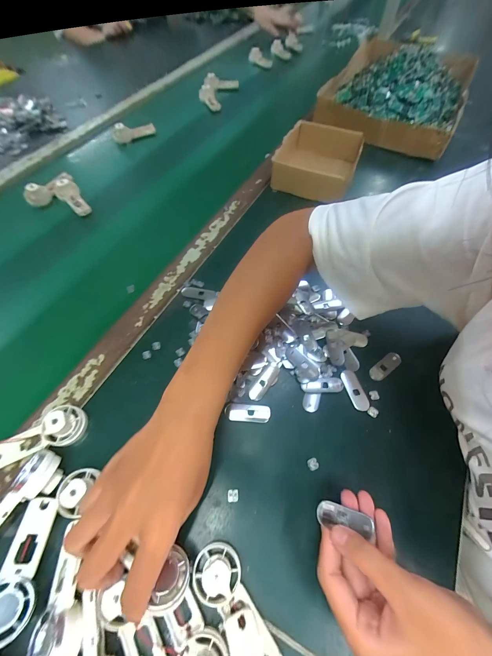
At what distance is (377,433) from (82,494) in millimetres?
301

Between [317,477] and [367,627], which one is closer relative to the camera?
[367,627]

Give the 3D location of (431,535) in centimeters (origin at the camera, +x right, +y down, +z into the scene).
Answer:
(18.1, 20.2, 27.3)

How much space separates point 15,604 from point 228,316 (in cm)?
27.8

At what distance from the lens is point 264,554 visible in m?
0.25

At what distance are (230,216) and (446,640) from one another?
1.718 feet

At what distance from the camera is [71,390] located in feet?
1.07

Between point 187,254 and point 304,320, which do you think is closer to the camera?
point 304,320

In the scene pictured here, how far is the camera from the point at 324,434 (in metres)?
0.31

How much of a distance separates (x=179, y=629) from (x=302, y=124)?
71.0cm

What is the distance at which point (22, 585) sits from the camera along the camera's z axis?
0.725 feet

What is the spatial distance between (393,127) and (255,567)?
778 millimetres

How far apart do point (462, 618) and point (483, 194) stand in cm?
28.2

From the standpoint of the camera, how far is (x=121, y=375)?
337mm

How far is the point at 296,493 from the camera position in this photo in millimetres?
280

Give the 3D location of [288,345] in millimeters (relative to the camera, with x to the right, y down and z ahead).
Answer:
(54, 22, 355)

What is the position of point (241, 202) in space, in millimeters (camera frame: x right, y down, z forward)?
(-7, -228, 508)

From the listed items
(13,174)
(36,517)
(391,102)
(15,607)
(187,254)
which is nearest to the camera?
(15,607)

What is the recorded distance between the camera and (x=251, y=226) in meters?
0.48

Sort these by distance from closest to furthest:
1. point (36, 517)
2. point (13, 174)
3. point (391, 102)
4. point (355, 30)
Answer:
point (36, 517) < point (13, 174) < point (391, 102) < point (355, 30)

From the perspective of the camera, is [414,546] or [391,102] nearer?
[414,546]

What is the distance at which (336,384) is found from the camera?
334 millimetres

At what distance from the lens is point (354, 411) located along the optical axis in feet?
1.05
